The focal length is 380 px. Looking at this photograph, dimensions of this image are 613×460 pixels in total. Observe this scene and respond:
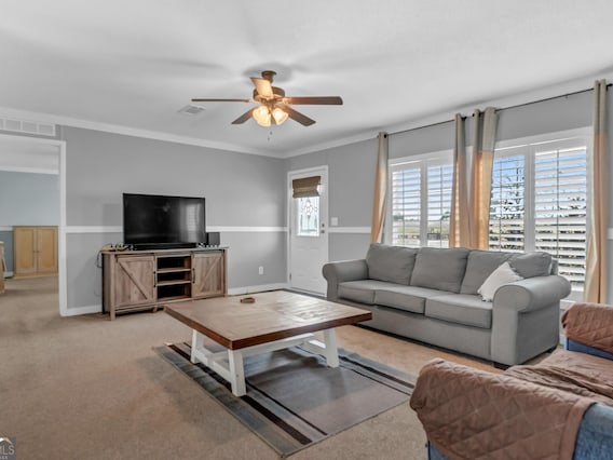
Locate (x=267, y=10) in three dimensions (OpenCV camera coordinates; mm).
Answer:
(-252, -1393, 2396)

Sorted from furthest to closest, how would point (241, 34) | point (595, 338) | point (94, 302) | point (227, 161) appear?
1. point (227, 161)
2. point (94, 302)
3. point (241, 34)
4. point (595, 338)

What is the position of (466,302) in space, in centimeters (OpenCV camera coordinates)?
(137, 63, 332)

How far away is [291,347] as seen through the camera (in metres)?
3.26

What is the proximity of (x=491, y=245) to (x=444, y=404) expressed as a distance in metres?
3.52

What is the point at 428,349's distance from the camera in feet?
11.6

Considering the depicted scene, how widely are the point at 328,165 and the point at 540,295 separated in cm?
377

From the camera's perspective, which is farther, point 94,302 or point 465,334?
point 94,302

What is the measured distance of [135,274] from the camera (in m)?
4.71

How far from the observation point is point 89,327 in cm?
419

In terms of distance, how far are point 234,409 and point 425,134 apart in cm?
395

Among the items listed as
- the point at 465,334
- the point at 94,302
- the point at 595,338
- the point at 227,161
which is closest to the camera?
the point at 595,338

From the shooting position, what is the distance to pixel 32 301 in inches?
219

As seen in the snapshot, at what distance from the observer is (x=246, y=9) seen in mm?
2378

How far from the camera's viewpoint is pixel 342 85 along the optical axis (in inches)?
145

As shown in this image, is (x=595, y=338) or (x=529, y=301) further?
(x=529, y=301)

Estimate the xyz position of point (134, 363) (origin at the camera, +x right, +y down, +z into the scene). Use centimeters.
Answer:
(-144, 111, 310)

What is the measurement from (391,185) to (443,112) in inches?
44.5

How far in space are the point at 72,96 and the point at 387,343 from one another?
407 centimetres

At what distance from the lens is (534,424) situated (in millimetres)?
931

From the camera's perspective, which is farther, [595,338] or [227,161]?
[227,161]

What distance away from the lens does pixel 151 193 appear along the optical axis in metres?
5.43

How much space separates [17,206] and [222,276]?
589cm
